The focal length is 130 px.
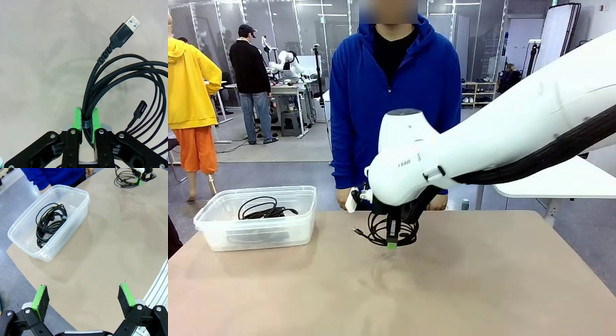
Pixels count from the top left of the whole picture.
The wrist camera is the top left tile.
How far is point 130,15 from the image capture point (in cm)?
19.5

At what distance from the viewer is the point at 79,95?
0.235 metres

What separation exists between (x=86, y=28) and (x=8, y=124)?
26.1cm

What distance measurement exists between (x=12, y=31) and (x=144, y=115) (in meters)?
0.325

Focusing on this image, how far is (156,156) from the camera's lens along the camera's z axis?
0.070 meters

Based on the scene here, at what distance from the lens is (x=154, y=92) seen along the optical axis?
25.1cm

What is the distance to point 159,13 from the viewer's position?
0.639 ft

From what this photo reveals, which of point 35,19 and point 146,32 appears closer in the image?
point 35,19

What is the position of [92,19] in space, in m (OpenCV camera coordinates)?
(0.015, -0.107, 0.193)

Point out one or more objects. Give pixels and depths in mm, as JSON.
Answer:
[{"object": "blue-tongued USB plug", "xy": [126, 29], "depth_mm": 103}]

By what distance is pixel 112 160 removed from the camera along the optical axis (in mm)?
72

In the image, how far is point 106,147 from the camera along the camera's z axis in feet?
0.278

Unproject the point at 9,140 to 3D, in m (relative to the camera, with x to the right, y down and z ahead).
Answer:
(-0.187, 0.141, 0.260)

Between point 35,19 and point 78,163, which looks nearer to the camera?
point 78,163

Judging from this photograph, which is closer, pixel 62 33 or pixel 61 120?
pixel 62 33

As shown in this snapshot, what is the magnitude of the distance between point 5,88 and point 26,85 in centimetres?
4.8

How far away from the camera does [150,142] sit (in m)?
0.308

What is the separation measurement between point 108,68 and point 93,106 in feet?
0.342
